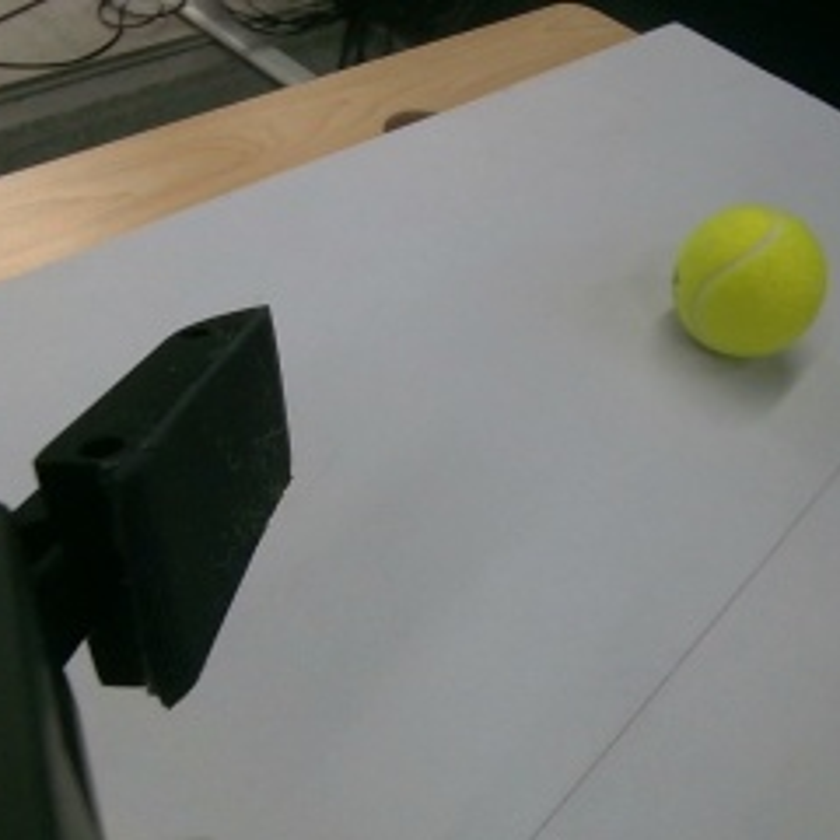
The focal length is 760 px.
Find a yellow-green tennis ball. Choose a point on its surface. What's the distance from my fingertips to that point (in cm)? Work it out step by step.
Where the fingertips would meet: pixel (558, 387), depth ≈ 10.8 cm
Yellow-green tennis ball: pixel (750, 267), depth ≈ 31.4 cm
Forward = object depth - fingertip depth = 31.4 - 10.8 = 20.6 cm
Right of the fingertips ≈ 8.9 cm
Down from the fingertips ≈ -5.9 cm
Total distance = sqrt(forward^2 + right^2 + down^2) = sqrt(20.6^2 + 8.9^2 + (-5.9)^2) = 23.2 cm
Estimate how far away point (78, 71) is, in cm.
170.1
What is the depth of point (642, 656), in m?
0.256
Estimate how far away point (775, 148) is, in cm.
49.5
